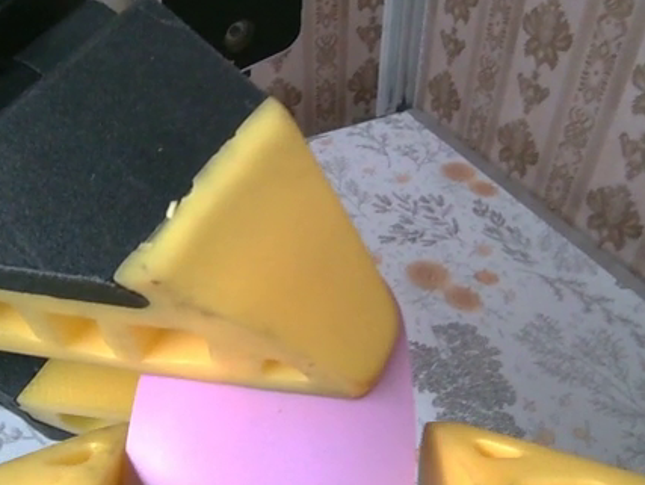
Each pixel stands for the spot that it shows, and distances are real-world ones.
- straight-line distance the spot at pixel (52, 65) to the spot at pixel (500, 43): 66.5 cm
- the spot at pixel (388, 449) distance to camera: 8.0 cm
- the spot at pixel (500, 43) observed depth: 67.5 cm
